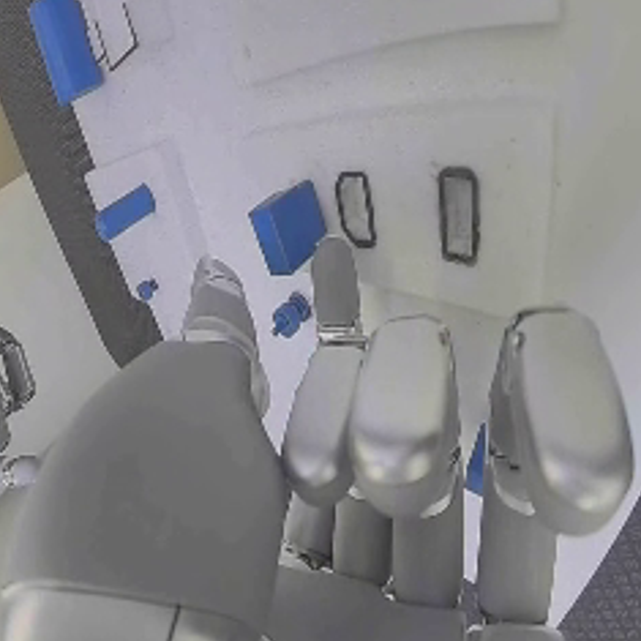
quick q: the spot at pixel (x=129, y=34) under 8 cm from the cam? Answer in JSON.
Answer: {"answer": false}
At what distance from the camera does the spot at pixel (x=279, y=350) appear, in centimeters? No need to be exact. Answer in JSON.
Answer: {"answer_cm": 22}
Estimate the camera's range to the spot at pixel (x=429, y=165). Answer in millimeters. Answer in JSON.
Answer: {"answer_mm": 102}
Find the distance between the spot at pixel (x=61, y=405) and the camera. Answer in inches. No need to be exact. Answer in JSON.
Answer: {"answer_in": 55}
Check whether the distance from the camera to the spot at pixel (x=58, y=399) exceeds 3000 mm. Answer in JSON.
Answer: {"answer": false}
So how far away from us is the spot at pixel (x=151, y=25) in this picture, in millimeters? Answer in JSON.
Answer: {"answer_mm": 137}
